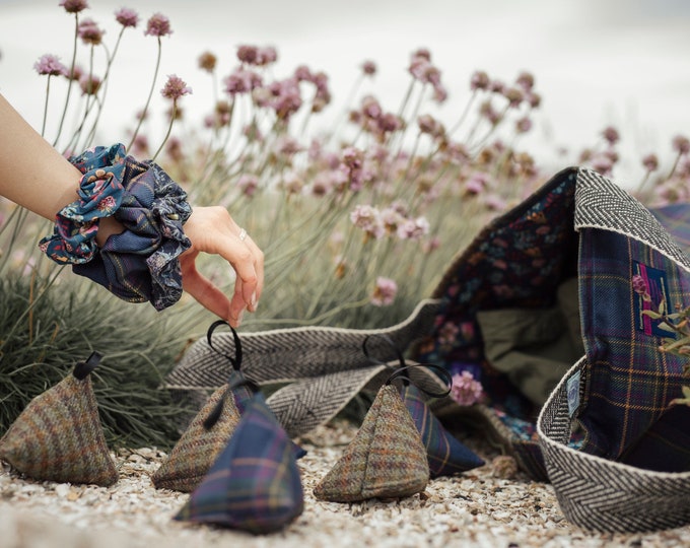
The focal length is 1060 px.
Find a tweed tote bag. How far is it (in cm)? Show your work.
Location: (436, 336)
Endpoints: (168, 388), (573, 293)
Size in the image = √((573 − 168)² + (388 − 293)²) = 416 px
True size ≈ 42.1 cm
Distance = focal length × true size ÷ size in the image = 1060 × 42.1 ÷ 416 = 107.3 cm
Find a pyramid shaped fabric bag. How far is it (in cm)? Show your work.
Location: (210, 425)
Endpoints: (178, 490), (238, 336)
Size in the image = √((238 − 178)² + (490 − 336)²) = 165 px
True size ≈ 13.0 cm
Distance = focal length × true size ÷ size in the image = 1060 × 13.0 ÷ 165 = 83.5 cm
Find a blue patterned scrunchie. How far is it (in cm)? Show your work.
Location: (141, 234)
Endpoints: (111, 147), (155, 307)
Size in the image = √((155 − 111)² + (307 − 147)²) = 166 px
True size ≈ 13.4 cm
Distance = focal length × true size ÷ size in the image = 1060 × 13.4 ÷ 166 = 85.6 cm
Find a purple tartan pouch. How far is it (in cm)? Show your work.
Location: (251, 478)
Endpoints: (225, 526), (279, 424)
Size in the image = √((279 − 225)² + (526 − 424)²) = 115 px
True size ≈ 7.9 cm
Distance = focal length × true size ÷ size in the image = 1060 × 7.9 ÷ 115 = 72.8 cm
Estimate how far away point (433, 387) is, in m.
1.062
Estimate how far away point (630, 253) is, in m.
0.904
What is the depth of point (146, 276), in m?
0.864
